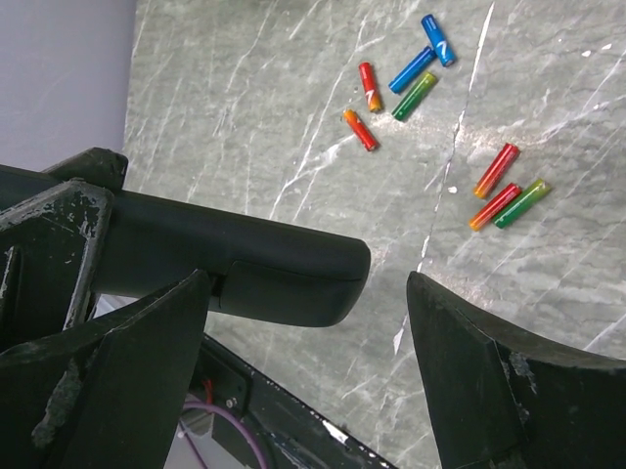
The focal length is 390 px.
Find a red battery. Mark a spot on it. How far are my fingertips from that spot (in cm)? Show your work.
Where the fingertips would meet: at (306, 280), depth: about 14.9 cm
Red battery: at (375, 105), depth: about 33.1 cm
Ahead = object depth - fingertip depth = 33.1 - 14.9 = 18.2 cm
Right of the fingertips: about 5.3 cm
Down from the fingertips: about -12.8 cm
Distance = sqrt(ahead^2 + right^2 + down^2) = sqrt(18.2^2 + 5.3^2 + (-12.8)^2) = 22.9 cm
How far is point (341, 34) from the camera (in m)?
0.356
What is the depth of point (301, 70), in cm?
38.5
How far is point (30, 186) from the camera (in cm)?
12.8
